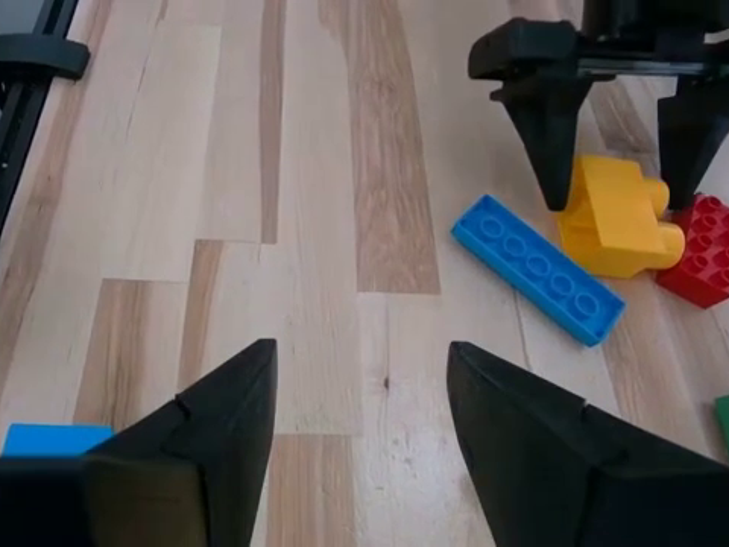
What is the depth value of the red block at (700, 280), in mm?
271 mm
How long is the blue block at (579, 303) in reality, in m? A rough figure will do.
0.10 m
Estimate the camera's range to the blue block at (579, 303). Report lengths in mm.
265 mm
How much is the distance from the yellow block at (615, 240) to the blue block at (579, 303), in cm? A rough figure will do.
4 cm
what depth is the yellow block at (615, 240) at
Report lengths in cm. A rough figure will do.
26 cm
